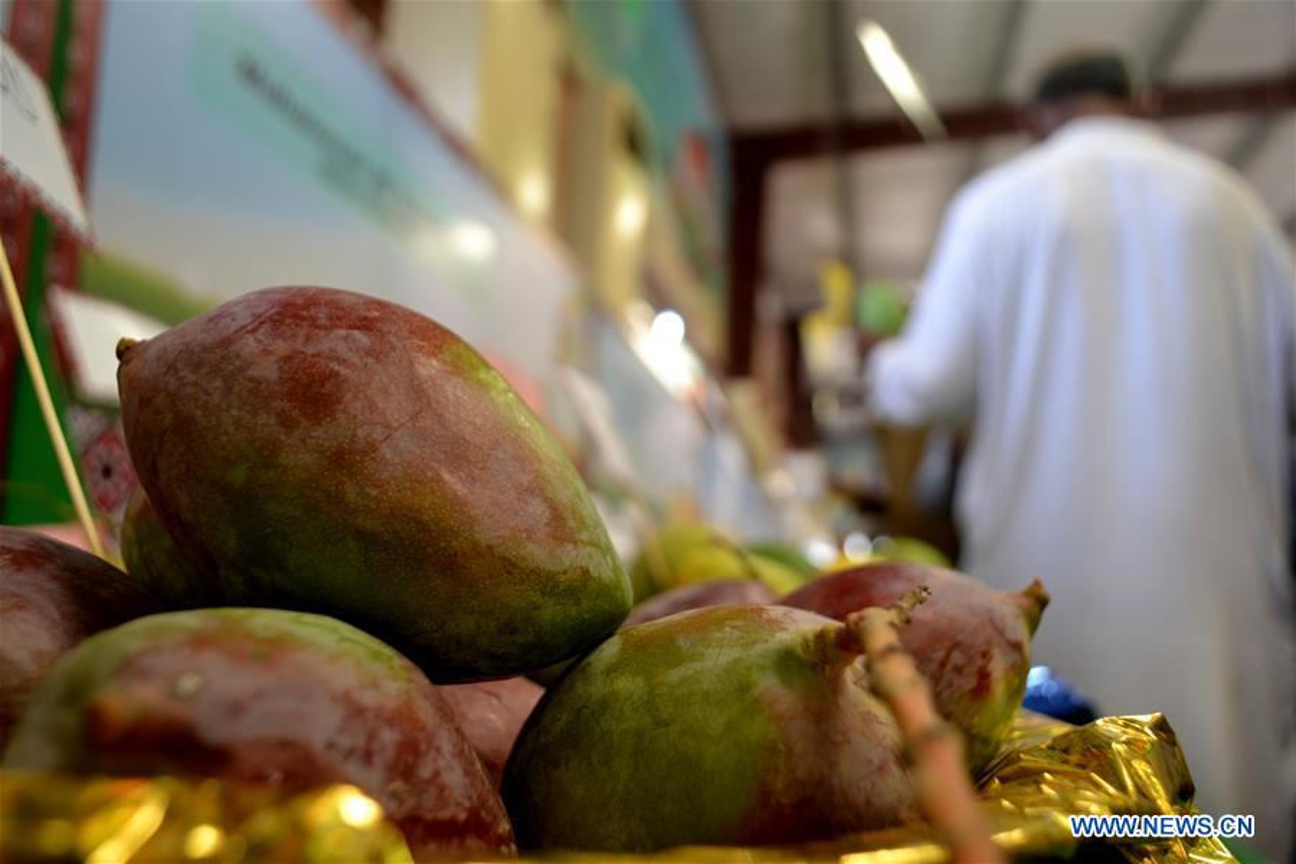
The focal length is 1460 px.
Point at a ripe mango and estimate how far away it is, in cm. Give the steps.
Location: (369, 483)
Edge pixels: (123, 344), (624, 617)
Apparent span = sqrt((624 - 123)^2 + (617 - 344)^2) = 571 px
Real span: about 12.5 cm
Distance from the camera = focal length * real span / apparent span = 1460 * 12.5 / 571 = 32.0 cm
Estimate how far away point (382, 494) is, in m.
0.316
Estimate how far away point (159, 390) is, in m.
0.321
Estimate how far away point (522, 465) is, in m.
0.326
